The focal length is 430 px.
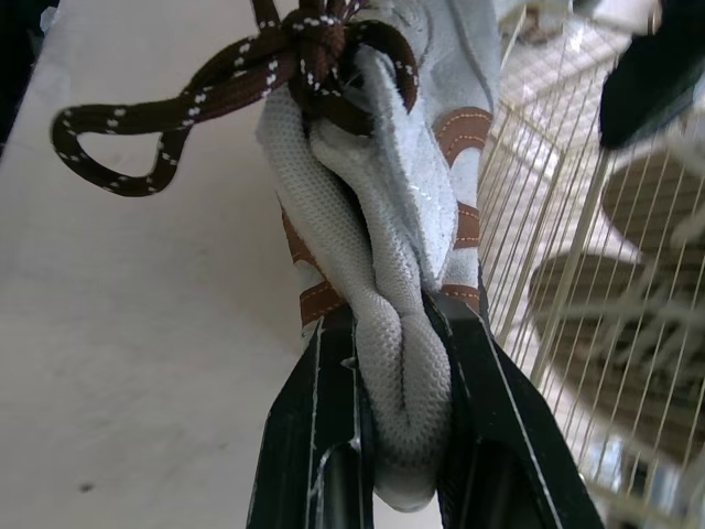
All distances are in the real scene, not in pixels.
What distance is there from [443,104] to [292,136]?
0.149ft

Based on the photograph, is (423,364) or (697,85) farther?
(697,85)

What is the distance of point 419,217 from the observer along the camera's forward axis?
7.4 centimetres

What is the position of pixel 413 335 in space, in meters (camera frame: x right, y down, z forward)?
(0.010, 0.011, 0.068)

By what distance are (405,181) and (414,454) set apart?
1.68 inches

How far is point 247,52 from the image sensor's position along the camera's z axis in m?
0.065

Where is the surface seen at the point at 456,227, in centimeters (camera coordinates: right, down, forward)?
(2.2, -0.8, 8.9)

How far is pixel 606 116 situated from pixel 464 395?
0.136 m

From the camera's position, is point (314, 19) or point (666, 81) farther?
point (666, 81)

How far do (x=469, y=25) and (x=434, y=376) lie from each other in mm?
95

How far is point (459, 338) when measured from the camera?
69 mm

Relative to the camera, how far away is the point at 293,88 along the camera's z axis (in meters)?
0.071

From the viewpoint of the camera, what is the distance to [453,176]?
0.329ft

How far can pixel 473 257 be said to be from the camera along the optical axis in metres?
0.103

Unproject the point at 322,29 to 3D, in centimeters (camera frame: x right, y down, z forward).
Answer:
(-0.5, -3.8, 6.8)

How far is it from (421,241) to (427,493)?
0.040 metres

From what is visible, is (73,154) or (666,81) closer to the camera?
(73,154)

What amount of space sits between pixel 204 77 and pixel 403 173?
1.32 inches

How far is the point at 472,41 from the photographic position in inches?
4.37

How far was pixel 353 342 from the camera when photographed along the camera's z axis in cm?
6.9

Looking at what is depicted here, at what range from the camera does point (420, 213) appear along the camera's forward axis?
74mm
